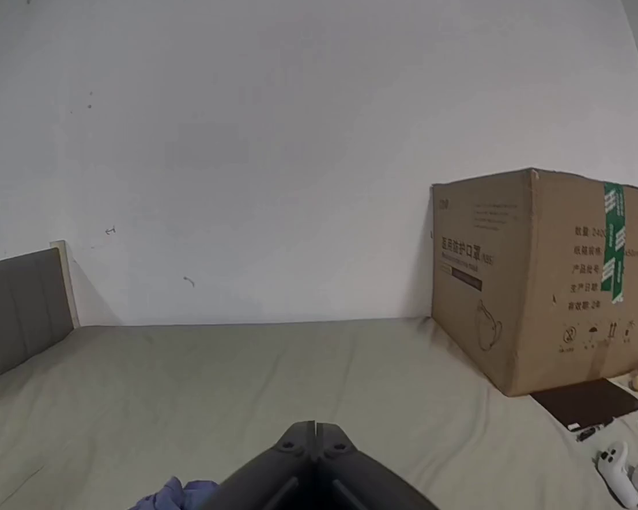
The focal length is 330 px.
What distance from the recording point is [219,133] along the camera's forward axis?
1.113 meters

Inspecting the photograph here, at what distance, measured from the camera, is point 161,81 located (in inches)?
42.29

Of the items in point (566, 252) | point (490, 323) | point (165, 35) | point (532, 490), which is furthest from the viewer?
point (165, 35)

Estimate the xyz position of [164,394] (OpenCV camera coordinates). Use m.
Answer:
(-0.361, 0.319, 0.661)

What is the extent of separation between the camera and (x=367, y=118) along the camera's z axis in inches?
43.61

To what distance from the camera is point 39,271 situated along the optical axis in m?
0.965

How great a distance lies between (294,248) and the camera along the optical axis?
117.5cm

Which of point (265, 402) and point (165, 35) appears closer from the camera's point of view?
point (265, 402)

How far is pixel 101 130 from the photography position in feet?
3.590

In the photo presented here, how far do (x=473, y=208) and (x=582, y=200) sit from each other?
317 mm

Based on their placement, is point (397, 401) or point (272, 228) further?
point (272, 228)

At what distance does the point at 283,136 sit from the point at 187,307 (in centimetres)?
73.5

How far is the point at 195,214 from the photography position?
115.3 cm

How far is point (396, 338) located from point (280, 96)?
3.014ft

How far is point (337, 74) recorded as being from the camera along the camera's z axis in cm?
108.2

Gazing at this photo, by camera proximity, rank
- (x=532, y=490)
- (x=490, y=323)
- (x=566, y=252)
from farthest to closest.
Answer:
(x=490, y=323) → (x=566, y=252) → (x=532, y=490)

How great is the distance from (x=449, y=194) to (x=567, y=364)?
0.628 m

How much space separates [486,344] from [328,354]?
1.416 ft

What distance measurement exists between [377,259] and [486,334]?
0.519m

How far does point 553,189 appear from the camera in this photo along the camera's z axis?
1.804ft

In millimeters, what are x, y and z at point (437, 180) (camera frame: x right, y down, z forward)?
(432, -279, 1138)

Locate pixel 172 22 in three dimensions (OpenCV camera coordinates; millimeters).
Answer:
(-576, -961, 1037)

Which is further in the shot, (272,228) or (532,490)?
(272,228)
